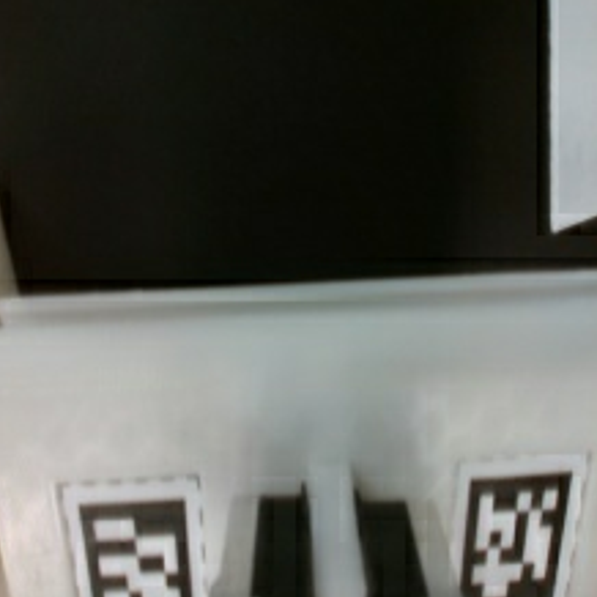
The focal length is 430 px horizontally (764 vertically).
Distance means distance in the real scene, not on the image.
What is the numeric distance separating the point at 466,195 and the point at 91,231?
4.38 inches

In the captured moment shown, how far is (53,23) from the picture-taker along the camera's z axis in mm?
115

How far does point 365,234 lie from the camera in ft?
0.430

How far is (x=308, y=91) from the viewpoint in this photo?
0.398ft

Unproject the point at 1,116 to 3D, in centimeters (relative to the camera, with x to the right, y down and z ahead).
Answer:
(-8.1, -2.8, 11.9)

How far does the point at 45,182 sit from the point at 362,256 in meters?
0.093

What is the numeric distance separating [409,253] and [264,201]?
4.5 cm

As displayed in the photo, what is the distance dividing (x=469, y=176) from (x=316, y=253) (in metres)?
0.047

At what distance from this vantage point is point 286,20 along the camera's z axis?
0.385 ft

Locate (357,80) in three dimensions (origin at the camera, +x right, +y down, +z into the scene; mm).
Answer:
(17, -34, 122)

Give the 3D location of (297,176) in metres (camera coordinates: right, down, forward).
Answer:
(0.000, -0.020, 0.126)

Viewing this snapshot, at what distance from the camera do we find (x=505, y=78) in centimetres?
12.4

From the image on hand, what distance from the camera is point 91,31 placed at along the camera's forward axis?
4.56 inches

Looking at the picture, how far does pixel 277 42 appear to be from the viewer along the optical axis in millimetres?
118

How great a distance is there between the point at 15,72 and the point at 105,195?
0.093 feet

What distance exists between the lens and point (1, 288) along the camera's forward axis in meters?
0.126

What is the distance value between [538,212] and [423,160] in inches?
1.51

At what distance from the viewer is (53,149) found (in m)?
0.122
